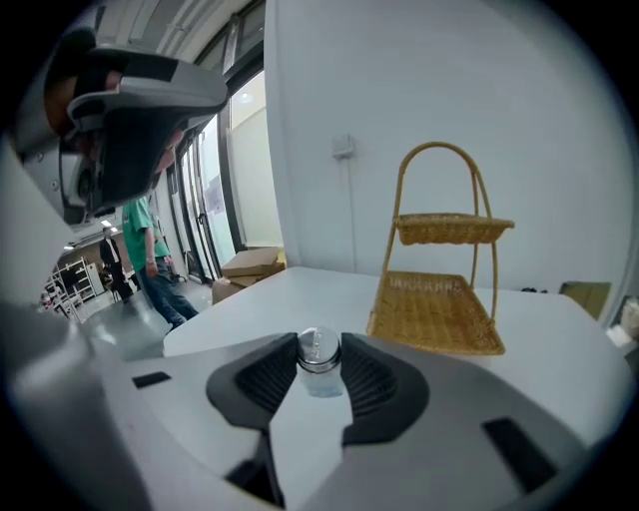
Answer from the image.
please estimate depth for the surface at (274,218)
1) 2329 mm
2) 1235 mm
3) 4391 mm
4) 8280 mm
2
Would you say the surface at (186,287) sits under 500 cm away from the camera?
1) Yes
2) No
1
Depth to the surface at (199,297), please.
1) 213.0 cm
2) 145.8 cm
1
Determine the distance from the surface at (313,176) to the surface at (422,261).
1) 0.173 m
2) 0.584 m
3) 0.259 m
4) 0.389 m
2
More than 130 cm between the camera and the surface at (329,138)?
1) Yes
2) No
2
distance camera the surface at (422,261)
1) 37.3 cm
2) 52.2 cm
2
